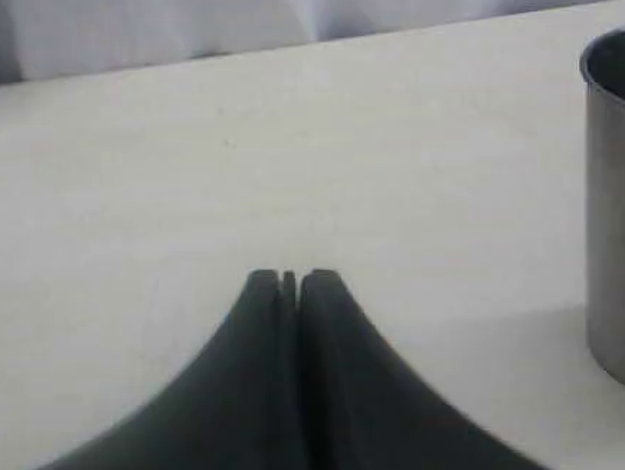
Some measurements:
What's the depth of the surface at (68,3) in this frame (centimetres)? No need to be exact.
The depth is 63 centimetres.
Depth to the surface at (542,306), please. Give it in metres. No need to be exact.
Depth: 0.37 metres.
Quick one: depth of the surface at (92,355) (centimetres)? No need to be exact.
Estimated at 38 centimetres.
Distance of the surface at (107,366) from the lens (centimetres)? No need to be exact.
37 centimetres, roughly.
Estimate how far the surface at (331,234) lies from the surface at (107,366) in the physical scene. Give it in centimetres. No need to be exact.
That's roughly 15 centimetres.
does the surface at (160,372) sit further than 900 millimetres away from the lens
no
